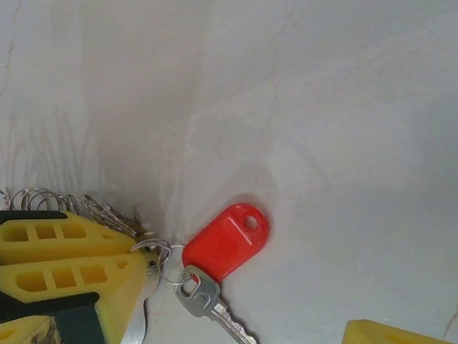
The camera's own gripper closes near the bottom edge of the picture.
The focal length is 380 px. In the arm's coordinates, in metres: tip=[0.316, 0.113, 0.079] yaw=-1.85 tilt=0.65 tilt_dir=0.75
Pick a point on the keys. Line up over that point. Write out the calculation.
Keys: at (226, 242)
Going straight down, the gripper lands at: (292, 264)
Error right in the picture ≈ -0.028 m
Error up in the picture ≈ 0.006 m
Picture right, in the arm's axes = (cos(yaw), sin(yaw)) = (cos(-1.85), sin(-1.85)) = (-0.276, -0.961)
Picture up, in the arm's axes = (-sin(yaw), cos(yaw)) = (0.961, -0.276)
Move = error right * picture right + error up * picture up = -0.028 * (-0.276, -0.961) + 0.006 * (0.961, -0.276) = (0.013, 0.025) m
Target = tip + move = (0.316, 0.113) + (0.013, 0.025) = (0.329, 0.138) m
Length of the move = sqrt(0.013^2 + 0.025^2) = 0.028 m
Already lined up (within 0.02 m)? 0.028 >= 0.02, so no
